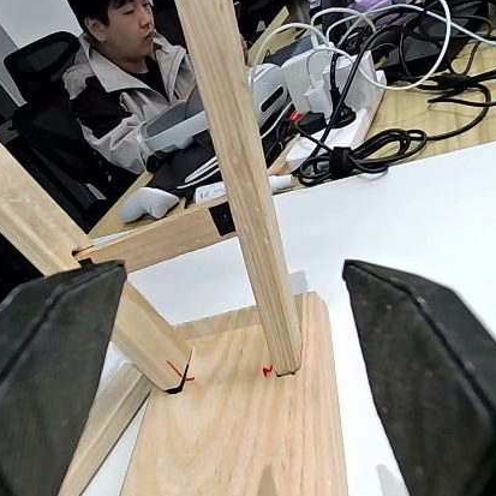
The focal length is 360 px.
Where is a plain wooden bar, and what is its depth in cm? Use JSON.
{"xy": [204, 4], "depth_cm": 14.8}
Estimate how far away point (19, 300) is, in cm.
7.0
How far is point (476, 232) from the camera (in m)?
0.280
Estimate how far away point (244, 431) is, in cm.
22.1
